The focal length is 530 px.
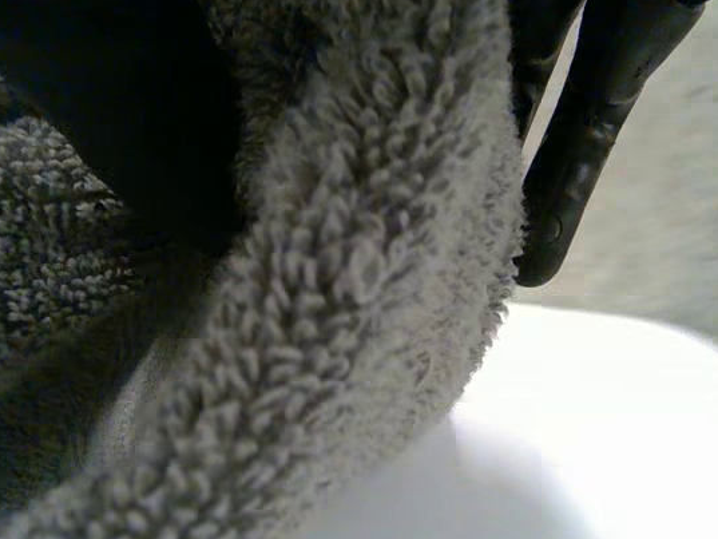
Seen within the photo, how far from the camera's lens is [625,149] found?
46.9 cm

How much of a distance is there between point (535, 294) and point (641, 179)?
14.0cm

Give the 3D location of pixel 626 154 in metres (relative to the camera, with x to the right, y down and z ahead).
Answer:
(0.241, -0.104, 0.469)

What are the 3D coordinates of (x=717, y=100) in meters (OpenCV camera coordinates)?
(0.314, -0.148, 0.453)

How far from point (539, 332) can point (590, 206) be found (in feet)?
0.499

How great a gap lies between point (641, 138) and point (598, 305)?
15.7 centimetres

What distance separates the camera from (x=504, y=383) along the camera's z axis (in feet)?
0.954

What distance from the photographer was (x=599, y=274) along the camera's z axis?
1.622 ft

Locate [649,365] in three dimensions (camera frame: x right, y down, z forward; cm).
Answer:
(19.6, 6.5, 35.1)

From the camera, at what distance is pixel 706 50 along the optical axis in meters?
0.445

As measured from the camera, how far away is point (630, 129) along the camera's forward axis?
0.465 meters

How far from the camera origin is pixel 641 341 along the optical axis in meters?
0.405

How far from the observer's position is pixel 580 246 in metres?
0.491

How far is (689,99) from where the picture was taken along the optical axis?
45.5 cm

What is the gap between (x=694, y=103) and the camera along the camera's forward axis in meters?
0.455

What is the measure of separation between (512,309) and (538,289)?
0.050 meters
